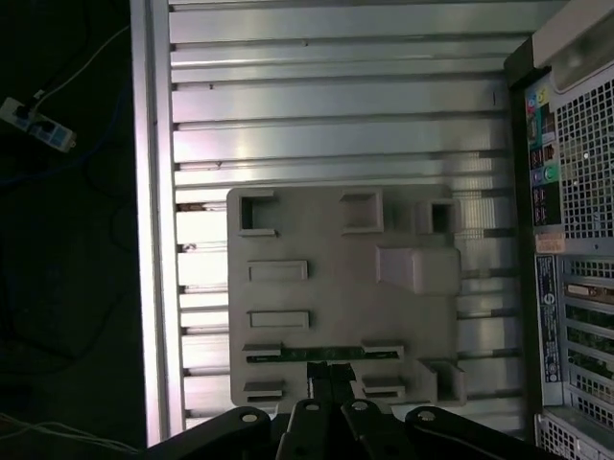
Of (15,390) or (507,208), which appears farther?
(15,390)

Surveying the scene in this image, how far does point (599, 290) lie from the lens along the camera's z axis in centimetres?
30.6

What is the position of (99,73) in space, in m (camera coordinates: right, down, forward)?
(-0.653, -0.509, 1.181)

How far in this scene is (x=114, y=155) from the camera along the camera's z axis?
46.14 inches

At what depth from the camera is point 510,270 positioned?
1.225ft

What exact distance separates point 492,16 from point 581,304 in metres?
0.290

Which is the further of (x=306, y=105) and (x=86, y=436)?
(x=86, y=436)

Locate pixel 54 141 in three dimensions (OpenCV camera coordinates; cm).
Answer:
(-77.2, -28.6, 114.7)

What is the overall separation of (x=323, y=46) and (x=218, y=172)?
164mm

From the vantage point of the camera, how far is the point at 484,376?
1.219ft

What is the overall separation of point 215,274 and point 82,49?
3.935ft

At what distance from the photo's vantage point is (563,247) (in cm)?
31.6

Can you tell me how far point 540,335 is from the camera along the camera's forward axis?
13.97 inches

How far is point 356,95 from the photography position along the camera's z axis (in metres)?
0.374

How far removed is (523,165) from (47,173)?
1293 mm

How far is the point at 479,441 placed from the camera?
3.82 inches

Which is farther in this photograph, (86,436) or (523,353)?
(86,436)
